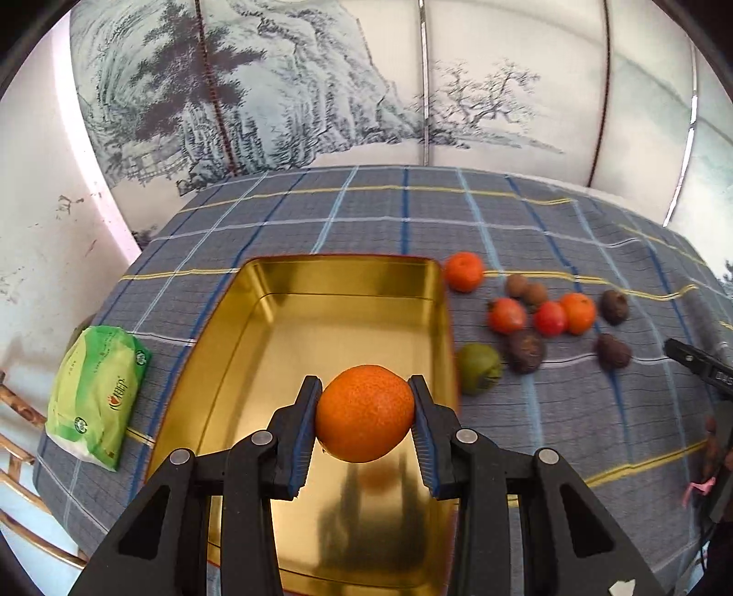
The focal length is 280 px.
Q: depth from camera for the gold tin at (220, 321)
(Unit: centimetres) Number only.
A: 21.0
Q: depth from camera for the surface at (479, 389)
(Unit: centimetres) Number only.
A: 17.6
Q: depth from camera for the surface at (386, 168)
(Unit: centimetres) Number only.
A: 51.3
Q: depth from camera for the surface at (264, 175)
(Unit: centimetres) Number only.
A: 55.7
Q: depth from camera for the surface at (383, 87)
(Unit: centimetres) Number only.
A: 48.7
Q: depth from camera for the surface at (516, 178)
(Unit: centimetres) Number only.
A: 47.1
